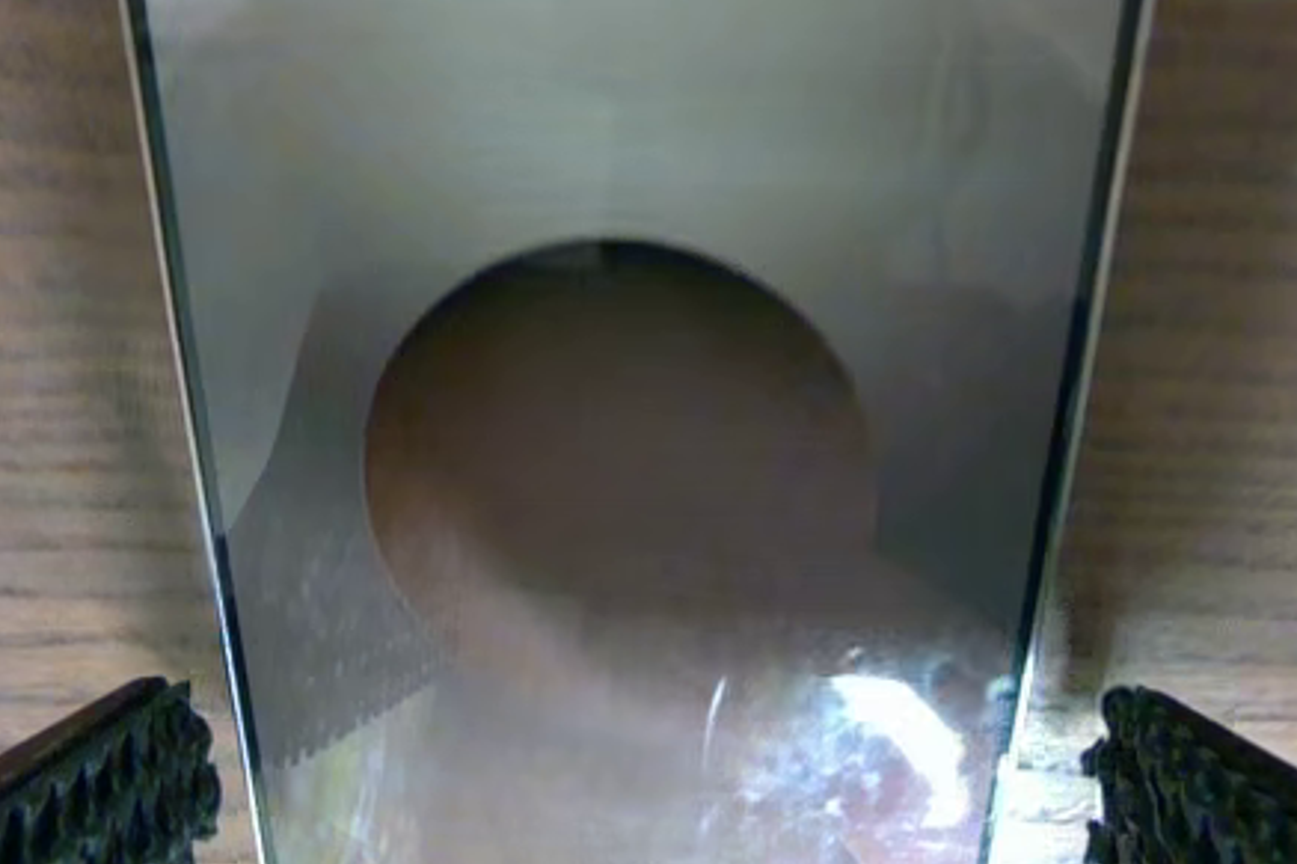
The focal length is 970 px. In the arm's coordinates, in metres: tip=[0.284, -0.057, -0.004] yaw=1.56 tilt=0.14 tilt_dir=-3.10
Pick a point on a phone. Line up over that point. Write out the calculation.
Phone: at (636, 146)
Going straight down, the gripper lands at: (663, 715)
Gap right in the image ≈ -0.002 m
Gap up in the image ≈ 0.057 m
Image right, in the arm's axes = (cos(yaw), sin(yaw)) = (cos(1.56), sin(1.56)) = (0.011, 1.000)
Image up, in the arm's axes = (-sin(yaw), cos(yaw)) = (-1.000, 0.011)
Move = gap right * image right + gap up * image up = -0.002 * (0.011, 1.000) + 0.057 * (-1.000, 0.011) = (-0.057, -0.001) m
New position = tip + move = (0.284, -0.057) + (-0.057, -0.001) = (0.227, -0.058) m
Distance to move = sqrt((-0.057)^2 + (-0.001)^2) = 0.057 m
Lined up before the move (within 0.02 m)? 0.057 >= 0.02, so no
